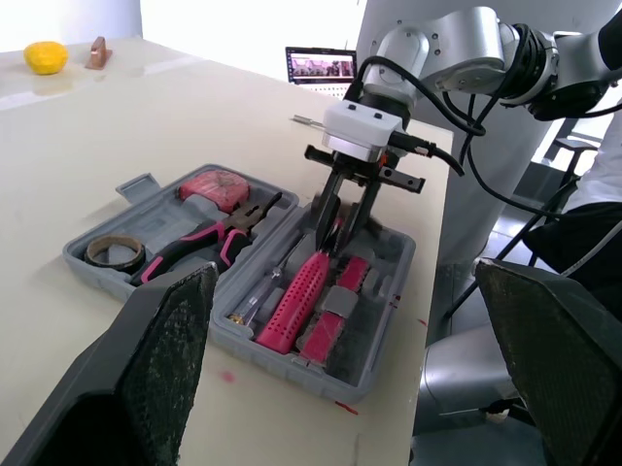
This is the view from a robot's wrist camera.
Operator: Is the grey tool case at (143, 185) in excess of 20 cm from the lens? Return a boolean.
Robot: True
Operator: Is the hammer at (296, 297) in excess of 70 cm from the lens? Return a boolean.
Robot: False
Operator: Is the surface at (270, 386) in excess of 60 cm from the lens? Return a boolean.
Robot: False
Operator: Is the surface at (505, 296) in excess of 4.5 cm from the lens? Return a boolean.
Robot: True
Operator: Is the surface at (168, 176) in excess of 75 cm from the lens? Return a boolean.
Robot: False
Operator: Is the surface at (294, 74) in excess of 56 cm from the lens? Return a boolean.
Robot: True
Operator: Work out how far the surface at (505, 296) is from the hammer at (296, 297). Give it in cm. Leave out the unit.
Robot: 19.9
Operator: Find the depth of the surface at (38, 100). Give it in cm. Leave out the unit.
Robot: 53.3
